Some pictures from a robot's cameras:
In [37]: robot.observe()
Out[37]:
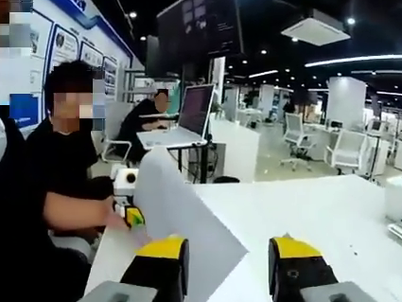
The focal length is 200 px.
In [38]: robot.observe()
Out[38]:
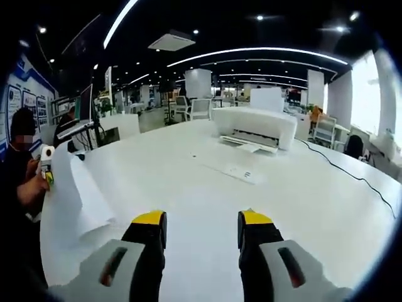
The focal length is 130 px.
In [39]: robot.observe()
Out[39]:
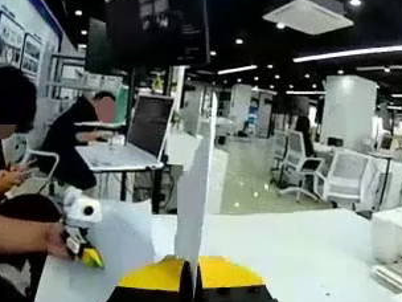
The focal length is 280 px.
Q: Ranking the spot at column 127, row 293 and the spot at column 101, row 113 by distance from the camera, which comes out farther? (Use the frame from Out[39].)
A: the spot at column 101, row 113
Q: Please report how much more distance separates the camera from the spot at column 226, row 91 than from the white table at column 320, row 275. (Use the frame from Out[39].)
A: 5.067 m
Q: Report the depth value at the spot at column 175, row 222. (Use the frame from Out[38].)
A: 0.220 m
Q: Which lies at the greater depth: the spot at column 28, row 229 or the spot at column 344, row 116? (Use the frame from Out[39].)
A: the spot at column 344, row 116
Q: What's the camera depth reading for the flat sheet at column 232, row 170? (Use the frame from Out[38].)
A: 0.391 m
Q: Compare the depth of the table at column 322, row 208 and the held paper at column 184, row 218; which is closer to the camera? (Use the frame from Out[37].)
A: the held paper
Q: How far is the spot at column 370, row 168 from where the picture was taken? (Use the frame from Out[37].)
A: 2.676 m
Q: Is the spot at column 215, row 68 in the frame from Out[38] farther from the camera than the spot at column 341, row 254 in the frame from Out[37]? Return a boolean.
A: true
